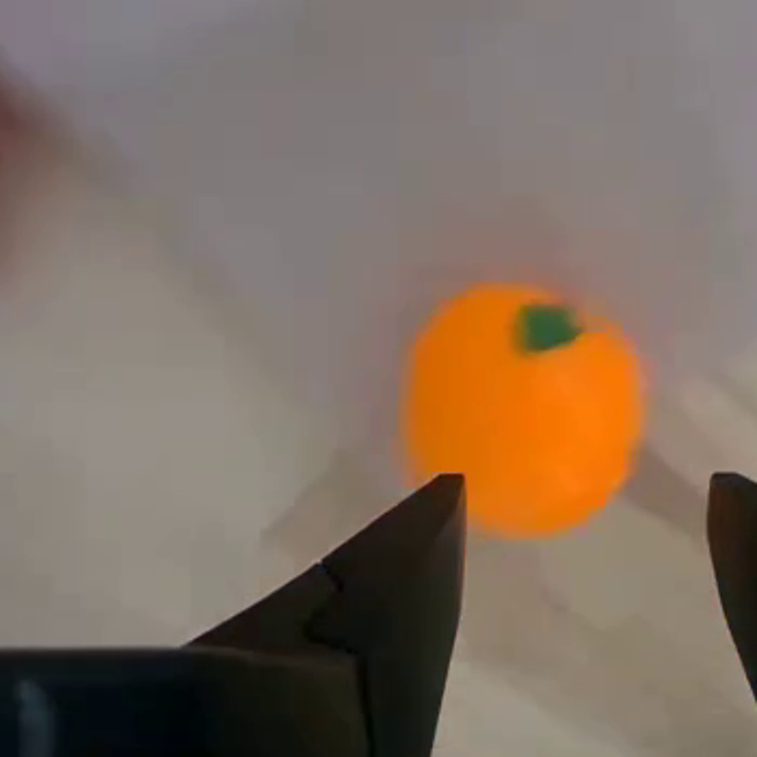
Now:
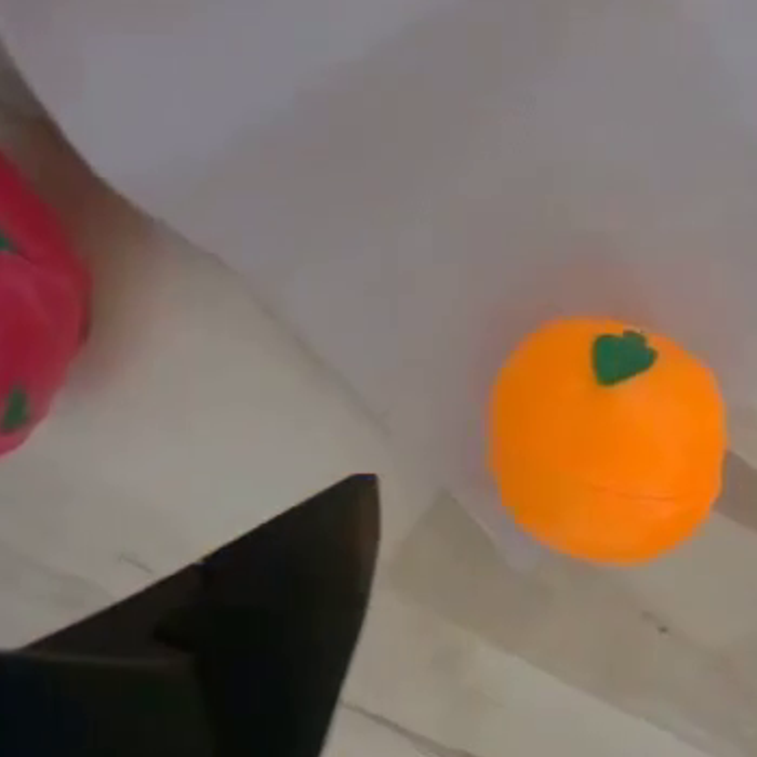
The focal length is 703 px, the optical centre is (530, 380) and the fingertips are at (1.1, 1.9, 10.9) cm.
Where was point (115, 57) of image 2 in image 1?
out of view
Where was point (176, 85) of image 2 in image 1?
out of view
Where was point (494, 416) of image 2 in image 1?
[408, 377]
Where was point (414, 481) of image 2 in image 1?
[316, 436]
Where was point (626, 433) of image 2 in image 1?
[543, 407]
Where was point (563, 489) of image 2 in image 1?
[473, 459]
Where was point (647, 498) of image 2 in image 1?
[557, 475]
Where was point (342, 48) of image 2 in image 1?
out of view
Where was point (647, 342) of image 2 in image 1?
[573, 316]
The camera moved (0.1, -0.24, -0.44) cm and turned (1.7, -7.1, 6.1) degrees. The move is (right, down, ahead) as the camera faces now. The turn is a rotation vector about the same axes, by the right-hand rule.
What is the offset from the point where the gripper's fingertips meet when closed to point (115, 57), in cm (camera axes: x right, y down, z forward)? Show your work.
Match in image 1: out of view, so can't triangulate
Depth by eye ≈ 13.5 cm
Right of the camera ≈ -8.1 cm
Down from the camera ≈ -6.3 cm
From the fingertips = (right, down, depth) - fingertips = (-8.1, -6.3, 13.5) - (1.1, 1.9, 10.9) = (-9.2, -8.2, 2.6) cm
Between the fingers? no
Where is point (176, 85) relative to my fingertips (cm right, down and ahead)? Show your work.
Match in image 1: out of view, so can't triangulate
Depth by eye ≈ 13.8 cm
Right of the camera = (x - centre x) * depth / focal length = (176 - 530) * 13.8 / 703 = -6.9 cm
Down from the camera = (y - centre y) * depth / focal length = (85 - 380) * 13.8 / 703 = -5.8 cm
From the fingertips = (right, down, depth) - fingertips = (-6.9, -5.8, 13.8) - (1.1, 1.9, 10.9) = (-8.0, -7.7, 2.9) cm
Between the fingers? no
